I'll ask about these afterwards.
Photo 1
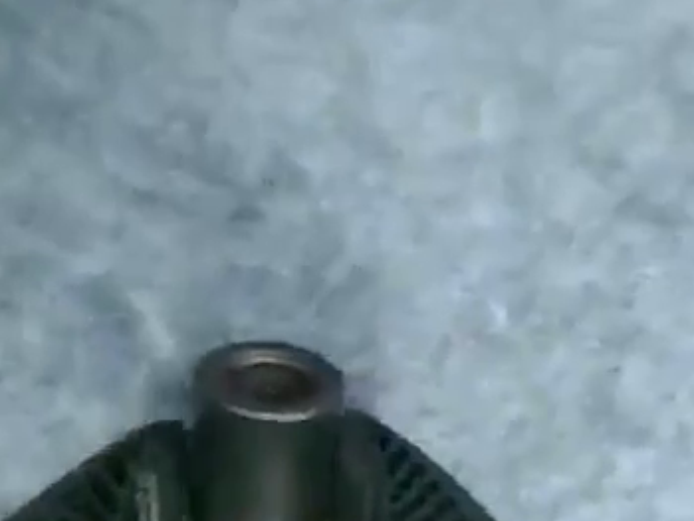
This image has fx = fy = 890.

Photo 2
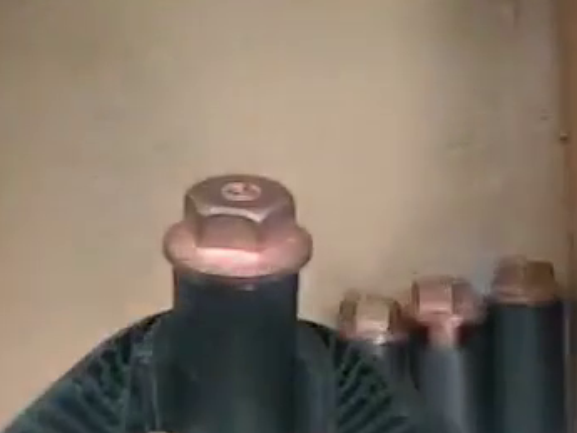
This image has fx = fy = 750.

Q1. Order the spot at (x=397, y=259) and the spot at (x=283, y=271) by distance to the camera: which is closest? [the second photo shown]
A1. the spot at (x=283, y=271)

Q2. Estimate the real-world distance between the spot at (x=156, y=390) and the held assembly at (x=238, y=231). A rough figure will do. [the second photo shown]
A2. Roughly 3 cm.

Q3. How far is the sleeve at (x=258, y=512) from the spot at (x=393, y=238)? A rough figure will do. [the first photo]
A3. roughly 4 cm

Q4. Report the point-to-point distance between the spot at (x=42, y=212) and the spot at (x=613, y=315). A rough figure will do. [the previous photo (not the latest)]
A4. roughly 7 cm

